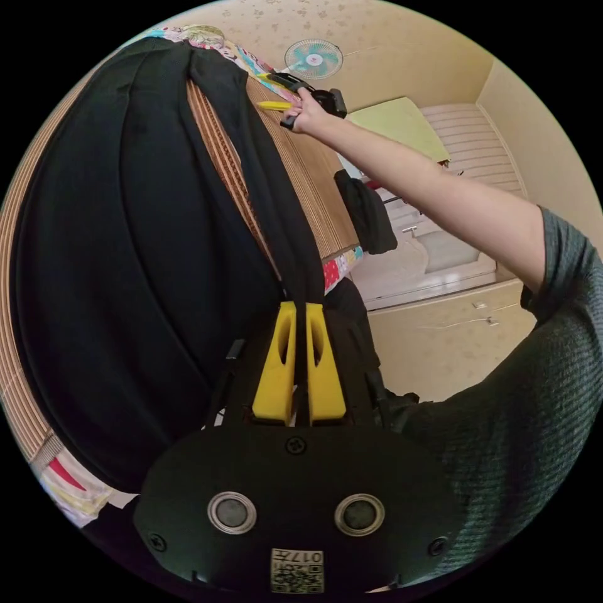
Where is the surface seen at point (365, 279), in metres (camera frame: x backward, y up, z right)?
(-2.740, 0.442, 0.986)

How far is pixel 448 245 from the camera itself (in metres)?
1.93

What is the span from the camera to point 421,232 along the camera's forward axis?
2.04m

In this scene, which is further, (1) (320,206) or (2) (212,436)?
(1) (320,206)

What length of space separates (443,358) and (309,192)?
3.736 ft

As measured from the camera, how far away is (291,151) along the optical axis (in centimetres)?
40.5

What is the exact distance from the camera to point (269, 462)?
41 mm

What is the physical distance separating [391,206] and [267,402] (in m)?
2.73

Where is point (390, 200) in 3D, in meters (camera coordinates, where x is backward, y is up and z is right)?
(-1.941, 1.412, 1.146)

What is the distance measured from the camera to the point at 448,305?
52.57 inches

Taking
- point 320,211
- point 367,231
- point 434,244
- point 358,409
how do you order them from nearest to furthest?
point 358,409, point 320,211, point 367,231, point 434,244

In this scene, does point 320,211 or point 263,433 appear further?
point 320,211

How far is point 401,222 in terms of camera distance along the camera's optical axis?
6.894 ft

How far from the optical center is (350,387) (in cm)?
7.0

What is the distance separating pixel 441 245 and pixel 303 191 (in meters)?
2.57

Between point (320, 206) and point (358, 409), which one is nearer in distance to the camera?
point (358, 409)

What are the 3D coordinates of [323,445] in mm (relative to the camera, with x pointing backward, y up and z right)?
(-46, -43, 6)

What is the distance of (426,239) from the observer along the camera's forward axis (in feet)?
6.70

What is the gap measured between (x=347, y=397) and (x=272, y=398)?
3.0 centimetres

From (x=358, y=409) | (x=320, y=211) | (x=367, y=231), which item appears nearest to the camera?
(x=358, y=409)

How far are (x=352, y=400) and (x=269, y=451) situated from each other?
3.7 centimetres

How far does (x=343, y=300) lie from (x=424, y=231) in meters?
2.42

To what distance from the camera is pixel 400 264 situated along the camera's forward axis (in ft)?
7.82
